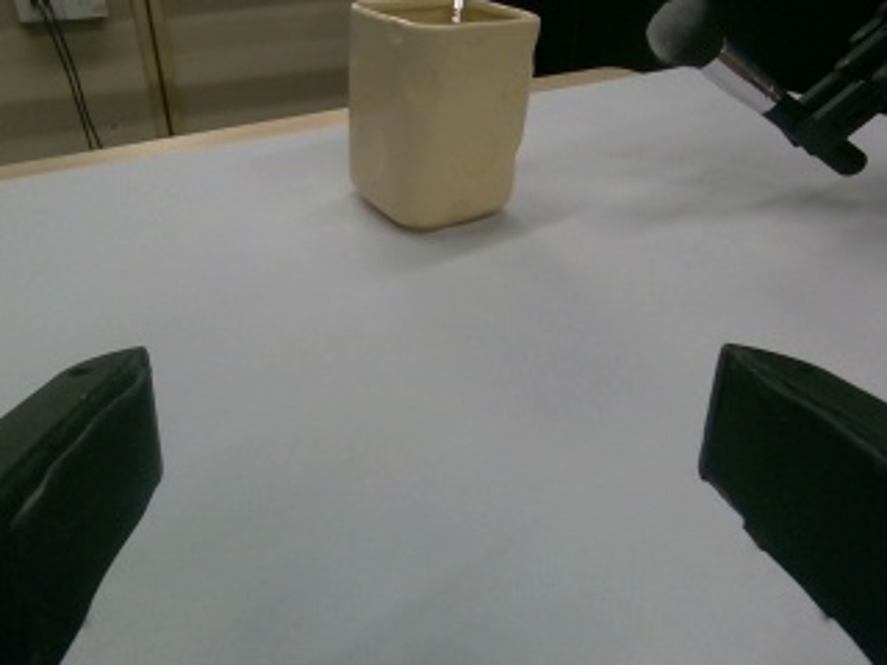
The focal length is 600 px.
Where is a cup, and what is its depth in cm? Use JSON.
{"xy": [442, 109], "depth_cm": 29.6}
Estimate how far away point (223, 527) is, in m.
0.185
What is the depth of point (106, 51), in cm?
131.1
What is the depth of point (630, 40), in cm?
131.1
